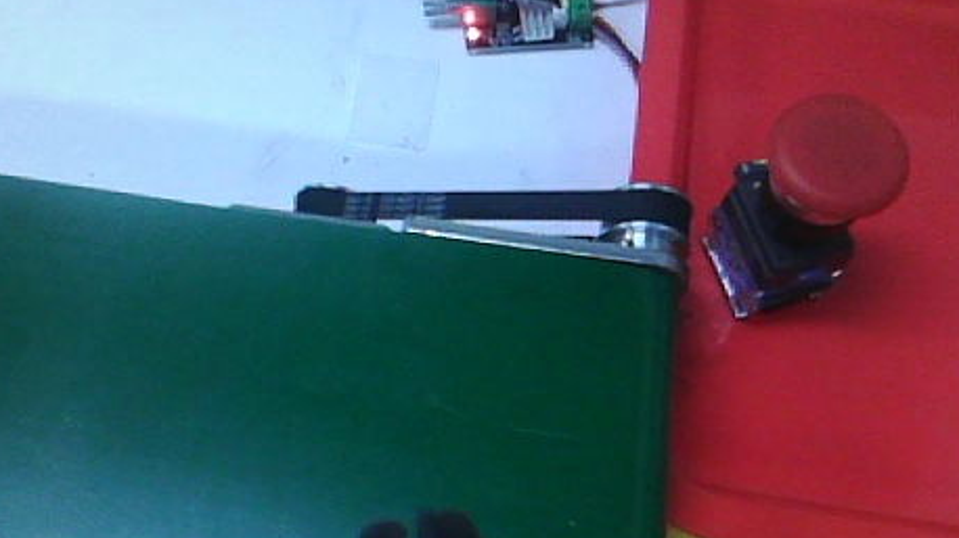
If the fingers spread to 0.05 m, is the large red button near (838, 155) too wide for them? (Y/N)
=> N
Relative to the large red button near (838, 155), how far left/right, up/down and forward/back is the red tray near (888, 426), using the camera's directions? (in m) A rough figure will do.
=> right by 0.04 m, down by 0.08 m, forward by 0.05 m
